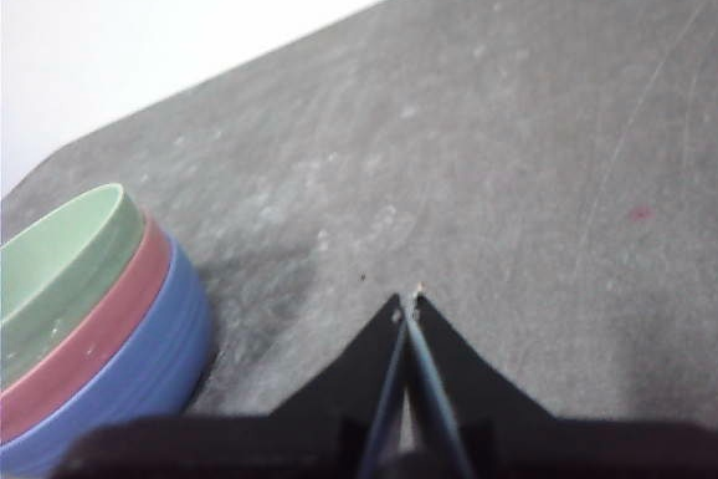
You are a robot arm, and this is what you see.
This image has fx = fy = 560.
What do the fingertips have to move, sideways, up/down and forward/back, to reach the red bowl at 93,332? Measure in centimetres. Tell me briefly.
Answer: Should be 14.0 cm to the left, 7.5 cm down and 9.9 cm forward.
